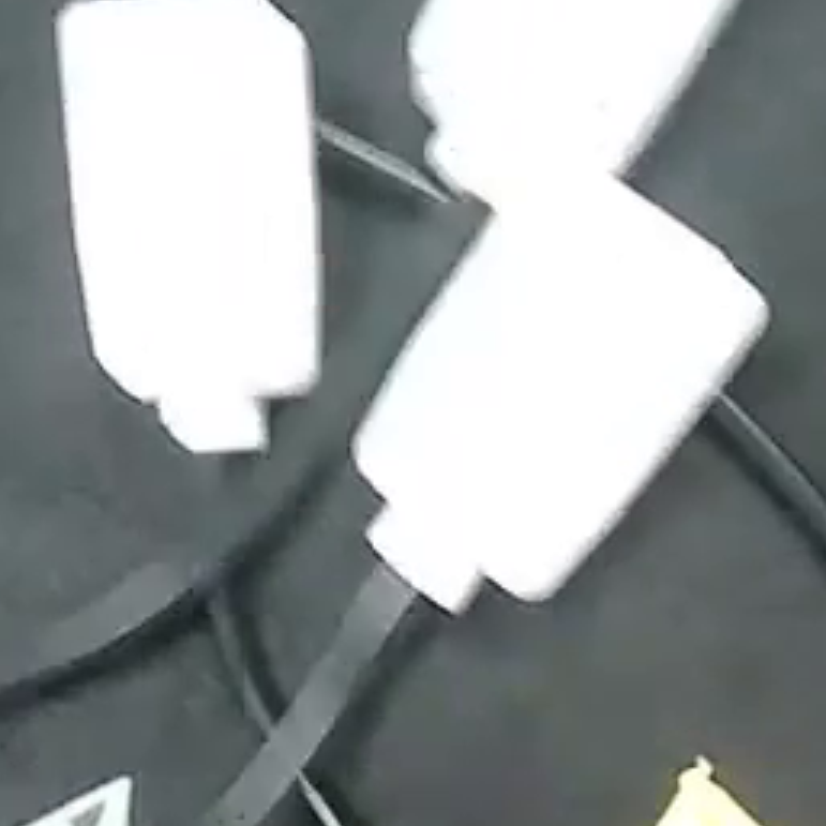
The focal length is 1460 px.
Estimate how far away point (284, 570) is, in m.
0.213
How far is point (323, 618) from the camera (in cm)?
21.1
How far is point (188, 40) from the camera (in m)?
0.198
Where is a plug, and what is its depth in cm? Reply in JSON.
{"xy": [184, 81], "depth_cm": 19.8}
